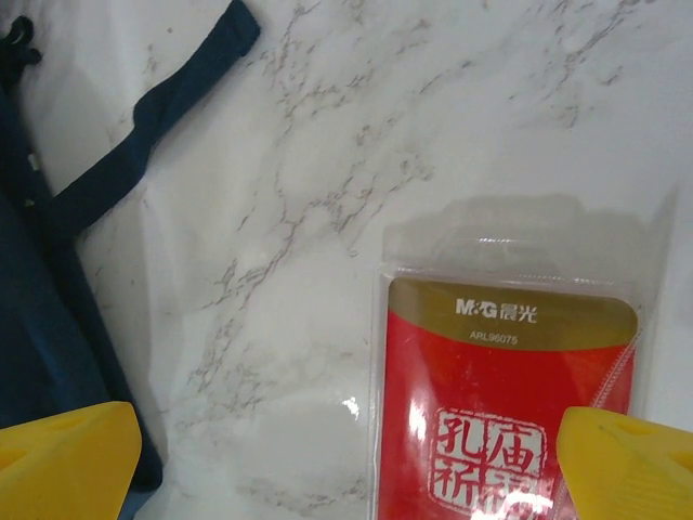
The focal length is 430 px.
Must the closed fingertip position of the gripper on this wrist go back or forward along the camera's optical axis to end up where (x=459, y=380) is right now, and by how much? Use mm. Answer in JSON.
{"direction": "forward", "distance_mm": 52}

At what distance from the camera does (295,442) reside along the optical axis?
0.622 feet

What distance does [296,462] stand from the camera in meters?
0.190

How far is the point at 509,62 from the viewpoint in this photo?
0.140 metres

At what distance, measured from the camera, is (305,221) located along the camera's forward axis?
0.181 metres

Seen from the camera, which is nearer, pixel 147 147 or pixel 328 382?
pixel 328 382

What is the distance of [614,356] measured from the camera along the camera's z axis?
125 millimetres

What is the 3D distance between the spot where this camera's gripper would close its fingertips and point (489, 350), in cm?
6.6

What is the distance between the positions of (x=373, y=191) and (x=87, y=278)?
0.192 m

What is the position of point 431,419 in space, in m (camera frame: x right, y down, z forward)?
(0.030, 0.055, 0.151)

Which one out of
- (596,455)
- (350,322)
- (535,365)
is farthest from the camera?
(350,322)

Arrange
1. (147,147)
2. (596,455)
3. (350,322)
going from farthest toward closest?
1. (147,147)
2. (350,322)
3. (596,455)

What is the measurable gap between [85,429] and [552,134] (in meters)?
0.147

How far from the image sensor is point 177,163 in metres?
0.215

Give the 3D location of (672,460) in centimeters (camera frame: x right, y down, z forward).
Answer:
(5.2, 3.2, 6.8)

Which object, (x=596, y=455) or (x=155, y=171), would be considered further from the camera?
(x=155, y=171)

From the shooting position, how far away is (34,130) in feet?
0.895

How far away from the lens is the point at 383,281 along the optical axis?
6.53 inches

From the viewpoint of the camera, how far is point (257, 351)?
0.197 m

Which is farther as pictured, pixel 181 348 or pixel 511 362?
pixel 181 348

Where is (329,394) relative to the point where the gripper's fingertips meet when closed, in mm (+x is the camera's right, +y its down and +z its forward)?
(-8, 19, 87)

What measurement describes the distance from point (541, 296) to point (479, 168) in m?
0.048

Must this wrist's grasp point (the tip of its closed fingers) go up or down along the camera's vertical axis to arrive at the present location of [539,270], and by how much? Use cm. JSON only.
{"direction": "up", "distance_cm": 3.4}

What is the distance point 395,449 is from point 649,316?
0.315 feet

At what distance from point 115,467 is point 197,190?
0.485 ft

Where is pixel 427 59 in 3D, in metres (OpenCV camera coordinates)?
(0.029, -0.074, 0.153)

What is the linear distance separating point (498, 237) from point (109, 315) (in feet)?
0.717
